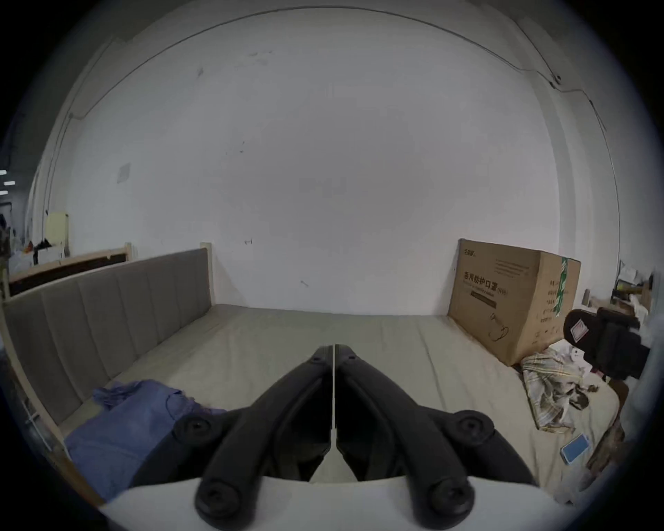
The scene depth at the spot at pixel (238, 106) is 0.898 m.
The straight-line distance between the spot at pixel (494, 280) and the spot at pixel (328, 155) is 1.088 m.
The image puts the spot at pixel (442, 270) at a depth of 1.100 m.
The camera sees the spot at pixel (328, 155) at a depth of 0.983 m.
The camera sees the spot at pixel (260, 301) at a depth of 1.132 m.
